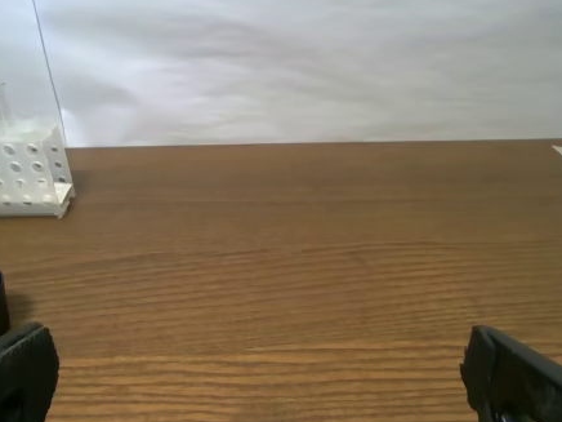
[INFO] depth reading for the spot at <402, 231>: 18 inches
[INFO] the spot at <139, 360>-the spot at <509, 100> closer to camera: the spot at <139, 360>
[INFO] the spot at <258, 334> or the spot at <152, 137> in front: the spot at <258, 334>
